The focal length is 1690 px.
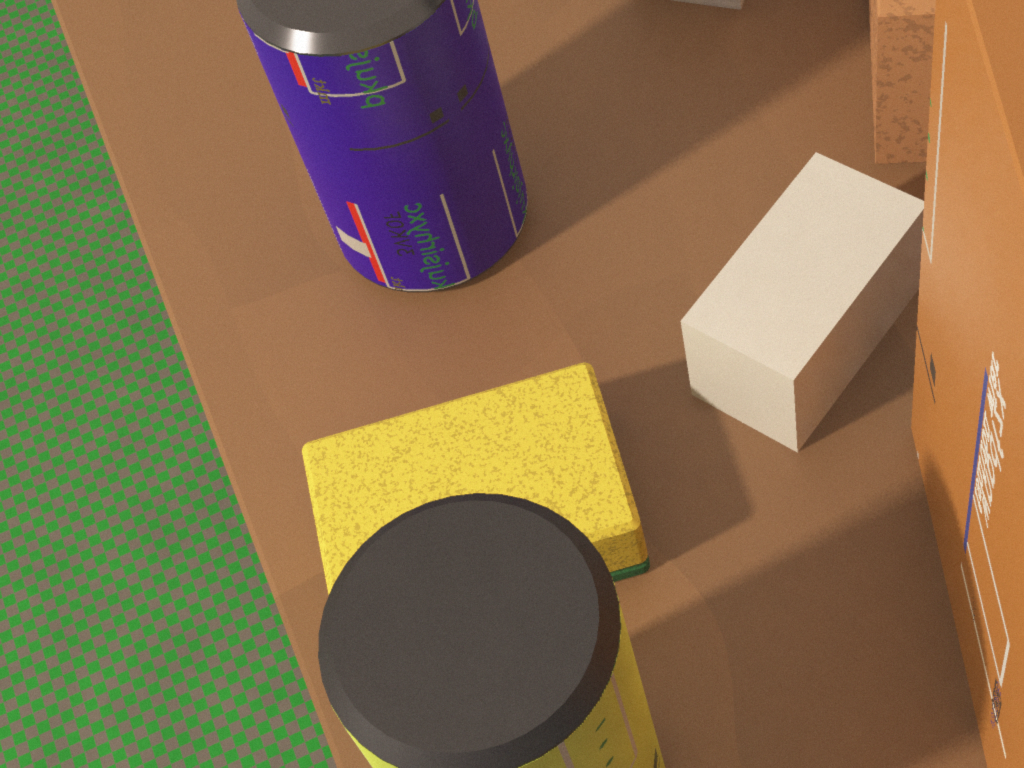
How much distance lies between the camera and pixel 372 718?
35.1 centimetres

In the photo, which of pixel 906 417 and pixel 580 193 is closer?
pixel 906 417

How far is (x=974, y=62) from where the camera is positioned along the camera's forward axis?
322mm

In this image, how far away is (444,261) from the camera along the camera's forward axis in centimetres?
54.2

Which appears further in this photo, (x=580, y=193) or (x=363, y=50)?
(x=580, y=193)

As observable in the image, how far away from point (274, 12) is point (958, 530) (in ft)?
0.756

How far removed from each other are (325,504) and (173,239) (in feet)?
0.487

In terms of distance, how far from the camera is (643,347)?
534mm

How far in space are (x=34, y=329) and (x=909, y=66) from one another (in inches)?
52.87

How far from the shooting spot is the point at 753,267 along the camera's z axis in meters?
0.493

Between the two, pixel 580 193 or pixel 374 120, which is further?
pixel 580 193

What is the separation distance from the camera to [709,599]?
48.5cm

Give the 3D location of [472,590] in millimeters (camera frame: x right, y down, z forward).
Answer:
(-8, 44, 363)

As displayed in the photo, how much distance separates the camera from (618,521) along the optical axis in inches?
18.45

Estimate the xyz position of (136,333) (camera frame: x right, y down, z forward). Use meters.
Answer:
(-0.375, -0.050, 1.689)

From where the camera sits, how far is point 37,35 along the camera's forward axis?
76.47 inches

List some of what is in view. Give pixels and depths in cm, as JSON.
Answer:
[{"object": "block", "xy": [805, 300], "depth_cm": 48.4}]

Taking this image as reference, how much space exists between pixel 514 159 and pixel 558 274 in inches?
1.59
